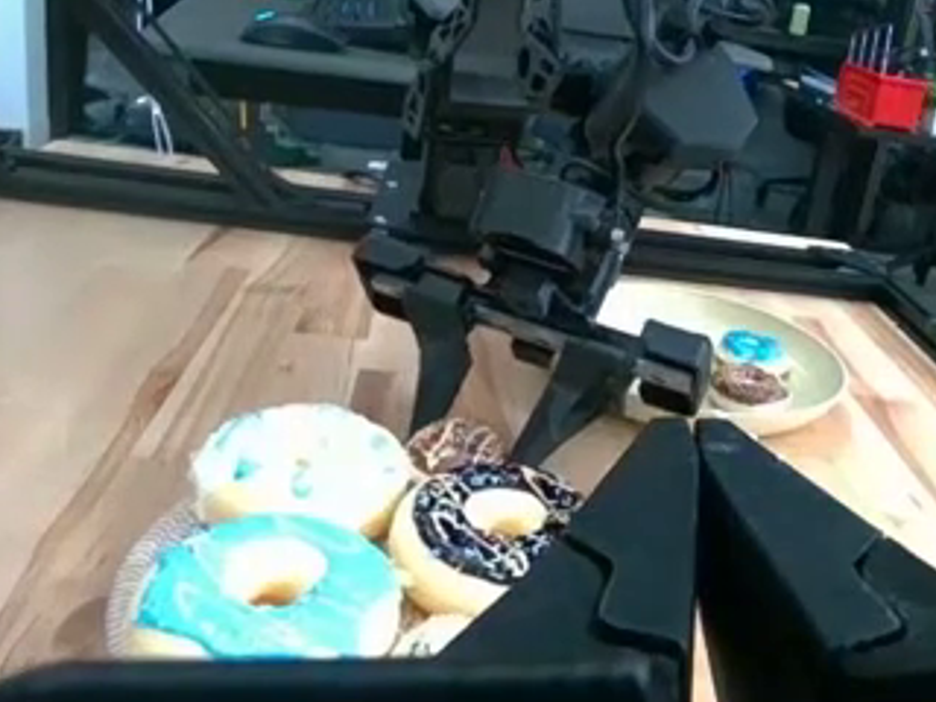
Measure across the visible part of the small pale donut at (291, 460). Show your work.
Real size ≈ 8.2 cm
Edges: (198, 457), (413, 476)
Size in pixels = √((413 − 198)² + (476 − 457)²) = 216 px
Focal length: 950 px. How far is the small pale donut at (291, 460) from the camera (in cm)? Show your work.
Distance = focal length × real size / size in pixels = 950 × 8.2 / 216 = 36.1 cm
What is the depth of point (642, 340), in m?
0.441
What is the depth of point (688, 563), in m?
0.071
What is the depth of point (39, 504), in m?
0.382
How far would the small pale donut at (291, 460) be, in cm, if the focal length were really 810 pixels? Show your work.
Distance = focal length × real size / size in pixels = 810 × 8.2 / 216 = 30.7 cm
